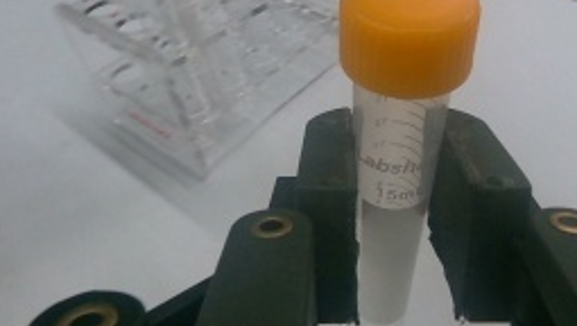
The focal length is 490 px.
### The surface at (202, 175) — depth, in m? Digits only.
0.257

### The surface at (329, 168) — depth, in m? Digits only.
0.078

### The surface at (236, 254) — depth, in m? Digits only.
0.067

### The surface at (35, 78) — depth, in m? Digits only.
0.337

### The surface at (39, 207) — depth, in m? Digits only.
0.261

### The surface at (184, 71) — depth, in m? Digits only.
0.218

